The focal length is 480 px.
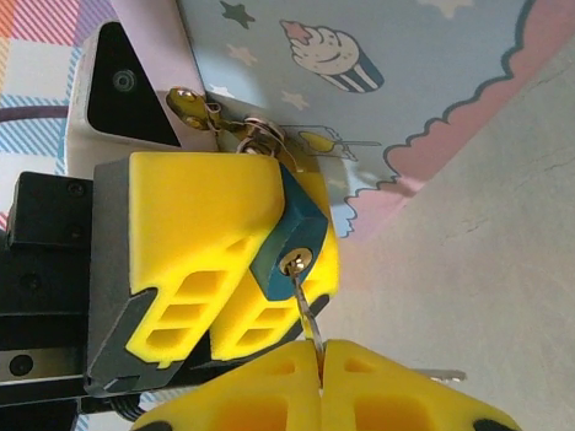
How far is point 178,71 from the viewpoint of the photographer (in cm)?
10.6

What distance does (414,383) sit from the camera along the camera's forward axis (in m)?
0.07

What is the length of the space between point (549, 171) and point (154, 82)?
0.13m

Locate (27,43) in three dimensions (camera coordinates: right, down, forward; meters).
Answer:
(-0.393, -0.261, 0.732)

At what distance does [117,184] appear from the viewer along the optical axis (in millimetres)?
124

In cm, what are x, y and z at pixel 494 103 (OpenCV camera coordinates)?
(3.5, -1.9, 7.8)

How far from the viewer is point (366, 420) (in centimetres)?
7.4

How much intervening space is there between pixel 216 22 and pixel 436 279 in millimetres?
183

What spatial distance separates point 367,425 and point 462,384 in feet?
0.49

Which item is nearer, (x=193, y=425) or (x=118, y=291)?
(x=193, y=425)

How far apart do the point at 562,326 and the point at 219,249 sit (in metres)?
0.11

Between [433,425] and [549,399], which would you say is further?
[549,399]

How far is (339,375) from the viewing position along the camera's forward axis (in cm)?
7.7

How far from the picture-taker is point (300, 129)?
0.11 m

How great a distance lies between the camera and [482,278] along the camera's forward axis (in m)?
0.20

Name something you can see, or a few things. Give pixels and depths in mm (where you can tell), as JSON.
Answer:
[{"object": "key", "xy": [307, 313]}, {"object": "pale-blue cartoon tin", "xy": [417, 12], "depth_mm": 65}, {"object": "padlock", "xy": [301, 237], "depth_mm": 106}]

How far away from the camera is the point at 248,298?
0.408 ft

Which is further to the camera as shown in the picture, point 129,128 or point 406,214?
point 406,214
